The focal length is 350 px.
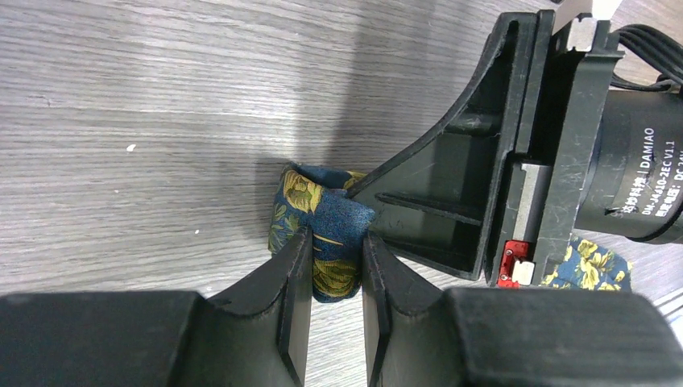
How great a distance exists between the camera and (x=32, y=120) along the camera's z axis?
0.122 metres

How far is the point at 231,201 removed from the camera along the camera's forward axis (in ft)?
0.541

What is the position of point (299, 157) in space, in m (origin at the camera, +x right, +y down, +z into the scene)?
(-0.021, -0.019, 0.177)

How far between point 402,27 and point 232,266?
0.511 feet

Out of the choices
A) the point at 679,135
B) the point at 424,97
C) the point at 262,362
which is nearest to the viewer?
the point at 262,362

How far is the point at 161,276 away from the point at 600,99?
181mm

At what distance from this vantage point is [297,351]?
9.9cm

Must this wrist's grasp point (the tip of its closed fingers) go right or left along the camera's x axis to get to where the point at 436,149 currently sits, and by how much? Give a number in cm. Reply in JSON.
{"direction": "right", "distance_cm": 4.2}

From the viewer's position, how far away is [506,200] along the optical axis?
0.124 metres

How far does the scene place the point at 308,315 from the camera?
134 millimetres

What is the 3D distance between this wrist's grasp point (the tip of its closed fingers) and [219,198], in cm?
5.8

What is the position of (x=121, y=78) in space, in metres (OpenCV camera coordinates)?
(-0.084, -0.045, 0.132)

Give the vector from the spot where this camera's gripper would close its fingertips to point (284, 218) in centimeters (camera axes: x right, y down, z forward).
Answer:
(-2.2, -0.8, 0.3)

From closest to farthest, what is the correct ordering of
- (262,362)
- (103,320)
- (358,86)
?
1. (103,320)
2. (262,362)
3. (358,86)

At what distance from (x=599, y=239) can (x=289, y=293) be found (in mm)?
421

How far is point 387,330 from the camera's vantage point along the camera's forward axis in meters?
0.067

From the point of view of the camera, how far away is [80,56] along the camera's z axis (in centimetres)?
12.5

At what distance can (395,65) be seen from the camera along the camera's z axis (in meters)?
0.193

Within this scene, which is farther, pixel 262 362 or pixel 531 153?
pixel 531 153

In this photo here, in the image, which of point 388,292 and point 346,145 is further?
point 346,145

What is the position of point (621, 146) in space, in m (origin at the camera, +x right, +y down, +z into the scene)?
(0.093, -0.016, 0.115)

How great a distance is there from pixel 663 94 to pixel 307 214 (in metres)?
0.137

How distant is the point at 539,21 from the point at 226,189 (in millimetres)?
139

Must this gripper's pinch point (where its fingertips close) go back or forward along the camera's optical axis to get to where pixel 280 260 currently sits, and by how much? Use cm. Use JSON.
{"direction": "back", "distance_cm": 4.4}

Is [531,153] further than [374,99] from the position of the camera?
No

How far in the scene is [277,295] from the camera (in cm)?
7.9

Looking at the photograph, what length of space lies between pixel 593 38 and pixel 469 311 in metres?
0.105
